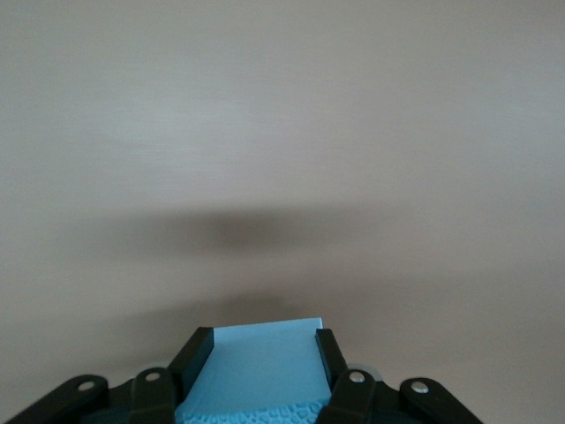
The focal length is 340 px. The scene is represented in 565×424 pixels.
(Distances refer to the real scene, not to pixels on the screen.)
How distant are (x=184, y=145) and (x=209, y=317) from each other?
11.6 cm

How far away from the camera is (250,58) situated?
0.703 ft

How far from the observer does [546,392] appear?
0.290 m

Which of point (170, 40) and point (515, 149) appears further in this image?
point (515, 149)

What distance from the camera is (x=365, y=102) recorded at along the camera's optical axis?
0.230 m

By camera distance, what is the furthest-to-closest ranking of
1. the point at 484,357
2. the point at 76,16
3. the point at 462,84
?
the point at 484,357, the point at 462,84, the point at 76,16

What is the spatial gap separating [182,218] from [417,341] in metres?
0.198

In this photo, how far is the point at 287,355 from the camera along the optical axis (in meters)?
0.142

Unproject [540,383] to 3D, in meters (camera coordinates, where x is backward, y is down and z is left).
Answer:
(-0.287, 0.142, -0.216)

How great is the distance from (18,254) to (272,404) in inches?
7.39

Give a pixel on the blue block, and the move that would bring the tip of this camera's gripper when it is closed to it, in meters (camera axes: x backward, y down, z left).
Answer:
(256, 367), offset (0.028, -0.002, 0.001)

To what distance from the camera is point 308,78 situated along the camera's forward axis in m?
0.222

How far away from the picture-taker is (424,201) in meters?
0.247

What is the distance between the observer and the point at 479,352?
273 millimetres

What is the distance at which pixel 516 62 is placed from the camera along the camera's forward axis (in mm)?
244

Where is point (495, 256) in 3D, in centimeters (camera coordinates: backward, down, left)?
(-26.4, 3.2, -16.3)

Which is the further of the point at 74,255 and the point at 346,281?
the point at 346,281

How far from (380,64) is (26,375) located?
0.308 metres
